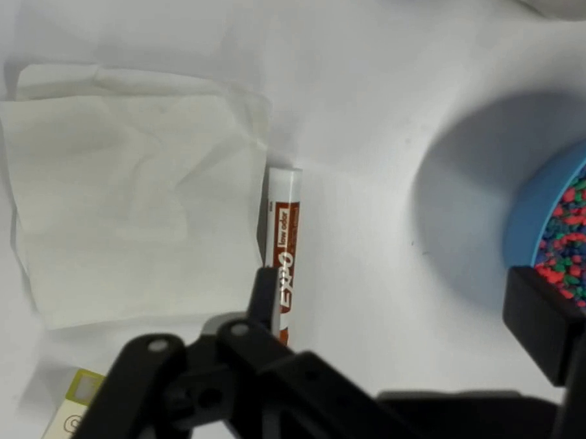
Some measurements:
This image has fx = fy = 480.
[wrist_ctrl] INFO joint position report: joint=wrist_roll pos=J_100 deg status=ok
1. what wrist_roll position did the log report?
The log reported wrist_roll at J_100 deg.
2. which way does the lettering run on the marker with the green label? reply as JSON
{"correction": "the marker's label is brownish-red, not green", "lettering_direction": "lengthwise along the barrel"}
3. Is the gap between the camera and the spot at pixel (x=162, y=152) smaller than 50cm?
Yes.
4. Estimate depth: the spot at pixel (x=263, y=56). I need it in cm. Reply in plain English.
That's 24.8cm.
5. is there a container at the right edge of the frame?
yes, at the right edge
6. Estimate depth: the spot at pixel (x=111, y=357). I need it in cm. Reply in plain English.
28.1cm.
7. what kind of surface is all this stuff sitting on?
a plain white surface
8. Does the camera see the spot at pixel (x=148, y=342) from a shorter distance than the creased napkin at (x=136, y=201)?
Yes.
